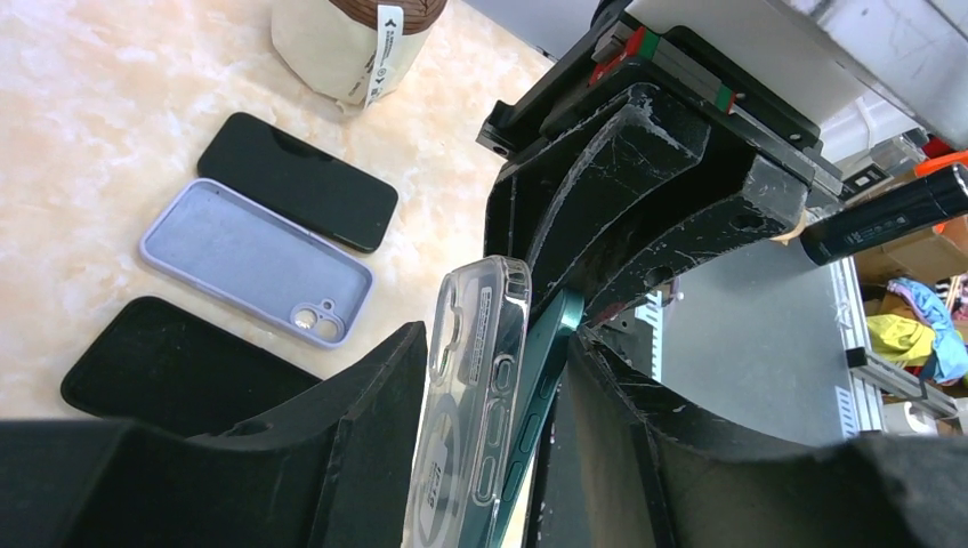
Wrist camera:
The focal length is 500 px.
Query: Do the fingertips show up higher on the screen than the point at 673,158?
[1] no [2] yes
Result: 1
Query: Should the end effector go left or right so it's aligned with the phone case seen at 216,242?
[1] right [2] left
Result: 2
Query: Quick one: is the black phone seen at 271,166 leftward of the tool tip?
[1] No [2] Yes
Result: 2
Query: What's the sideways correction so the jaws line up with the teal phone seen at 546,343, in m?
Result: Right by 0.017 metres
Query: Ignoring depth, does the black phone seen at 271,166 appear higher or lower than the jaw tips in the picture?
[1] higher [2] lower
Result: 1
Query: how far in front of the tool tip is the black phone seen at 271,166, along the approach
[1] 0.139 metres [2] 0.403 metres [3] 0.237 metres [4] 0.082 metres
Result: 3
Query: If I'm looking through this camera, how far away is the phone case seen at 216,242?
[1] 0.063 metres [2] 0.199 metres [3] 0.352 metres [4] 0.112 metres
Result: 3
